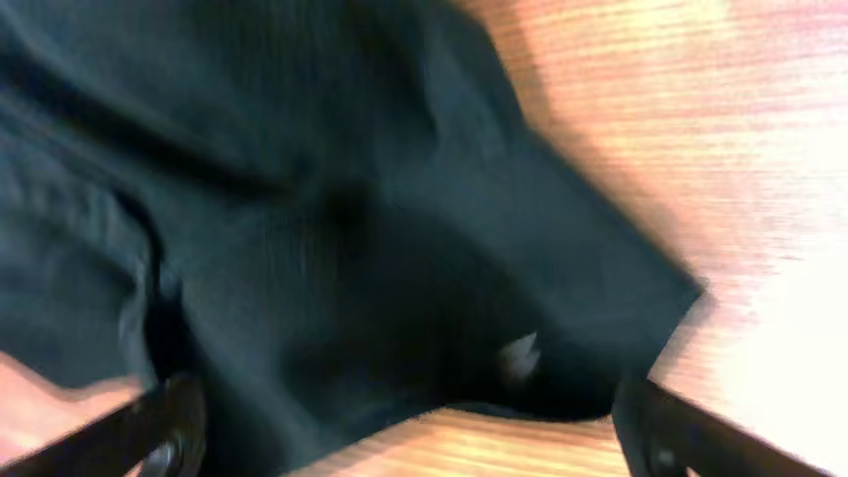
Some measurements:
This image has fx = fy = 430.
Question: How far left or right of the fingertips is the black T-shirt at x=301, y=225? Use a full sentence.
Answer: The off-center distance of the black T-shirt at x=301, y=225 from the gripper centerline is 4.5 cm left.

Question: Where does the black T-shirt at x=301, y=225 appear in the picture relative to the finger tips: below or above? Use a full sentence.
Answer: The black T-shirt at x=301, y=225 appears above the finger tips in the picture.

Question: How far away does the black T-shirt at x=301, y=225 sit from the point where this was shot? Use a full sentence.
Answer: The camera sees the black T-shirt at x=301, y=225 at a depth of 16.1 cm.

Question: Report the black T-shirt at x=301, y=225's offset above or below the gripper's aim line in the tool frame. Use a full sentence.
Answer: In the eye-in-hand camera, the up/down gap between the gripper's aim and the black T-shirt at x=301, y=225 is 0.8 cm up.

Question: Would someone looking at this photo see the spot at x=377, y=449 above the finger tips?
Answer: No.

